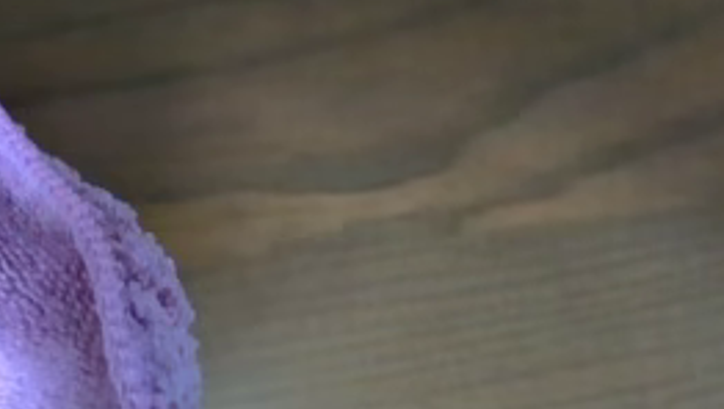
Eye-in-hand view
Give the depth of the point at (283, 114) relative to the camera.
22.6 centimeters

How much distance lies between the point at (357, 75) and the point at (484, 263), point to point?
5.6 centimeters

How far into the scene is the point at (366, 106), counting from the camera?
23.0 centimeters

